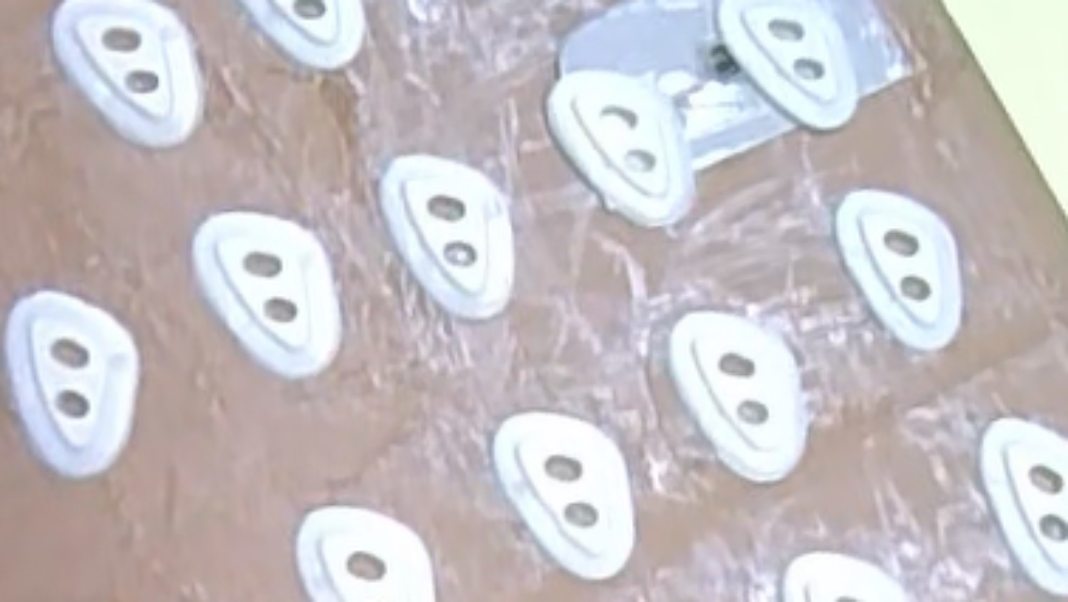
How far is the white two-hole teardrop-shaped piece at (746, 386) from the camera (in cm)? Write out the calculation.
Edge pixels: (690, 313), (784, 478)
Real size ≈ 2.8 cm
Size in the image = √((784 - 690)² + (478 - 313)²) = 190 px
Focal length ≈ 1680 px
Depth = focal length × real size / size in the image = 1680 × 2.8 / 190 = 24.8 cm
